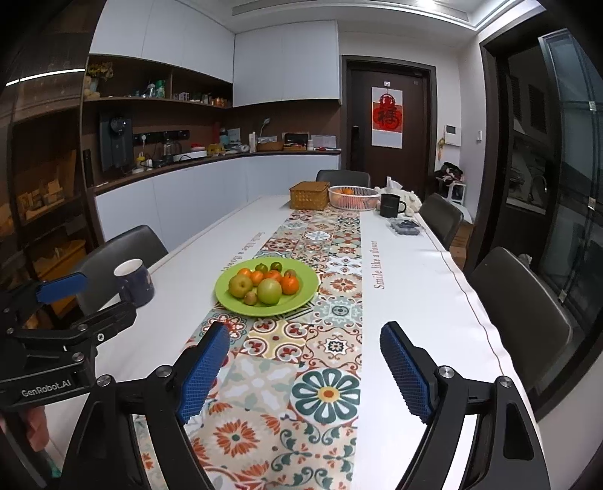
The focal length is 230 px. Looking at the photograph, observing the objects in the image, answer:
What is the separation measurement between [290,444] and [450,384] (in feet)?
0.76

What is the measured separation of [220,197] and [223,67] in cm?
130.2

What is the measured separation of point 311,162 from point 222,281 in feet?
5.75

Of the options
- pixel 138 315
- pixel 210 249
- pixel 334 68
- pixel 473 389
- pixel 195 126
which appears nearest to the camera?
pixel 473 389

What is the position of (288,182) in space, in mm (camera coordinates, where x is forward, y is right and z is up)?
(2082, -150, 720)

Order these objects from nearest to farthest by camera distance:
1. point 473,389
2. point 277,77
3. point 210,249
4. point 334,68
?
point 473,389 < point 210,249 < point 334,68 < point 277,77

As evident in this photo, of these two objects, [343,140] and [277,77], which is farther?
[343,140]

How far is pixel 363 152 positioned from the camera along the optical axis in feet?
7.30

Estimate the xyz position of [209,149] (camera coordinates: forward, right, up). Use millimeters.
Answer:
(1961, -933, 1079)

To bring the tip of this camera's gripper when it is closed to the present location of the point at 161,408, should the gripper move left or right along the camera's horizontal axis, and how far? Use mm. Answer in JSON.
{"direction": "left", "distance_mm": 50}

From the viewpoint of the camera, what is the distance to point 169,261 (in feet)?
2.03

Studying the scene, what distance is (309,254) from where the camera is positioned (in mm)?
647

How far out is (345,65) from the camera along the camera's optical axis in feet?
5.38

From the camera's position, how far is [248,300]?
0.43 m

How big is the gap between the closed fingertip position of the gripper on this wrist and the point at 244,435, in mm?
210

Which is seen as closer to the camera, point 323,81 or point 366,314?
point 366,314

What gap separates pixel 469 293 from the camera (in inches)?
17.74

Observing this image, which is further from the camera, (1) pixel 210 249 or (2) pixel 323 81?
(2) pixel 323 81

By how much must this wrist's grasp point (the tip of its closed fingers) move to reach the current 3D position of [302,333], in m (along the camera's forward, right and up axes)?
(0.253, -0.005, -0.089)

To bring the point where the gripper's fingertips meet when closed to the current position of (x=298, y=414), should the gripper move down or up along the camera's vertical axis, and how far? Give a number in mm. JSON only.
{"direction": "down", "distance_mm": 159}

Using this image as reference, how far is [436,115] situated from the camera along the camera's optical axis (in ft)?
5.63

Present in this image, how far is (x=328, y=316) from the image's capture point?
0.42 meters

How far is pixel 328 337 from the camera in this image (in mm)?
373

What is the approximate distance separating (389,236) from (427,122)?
2.01 meters

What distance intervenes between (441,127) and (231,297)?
244.0 centimetres

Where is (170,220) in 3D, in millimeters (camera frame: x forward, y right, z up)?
(1232, -814, 236)

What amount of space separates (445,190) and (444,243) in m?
1.53
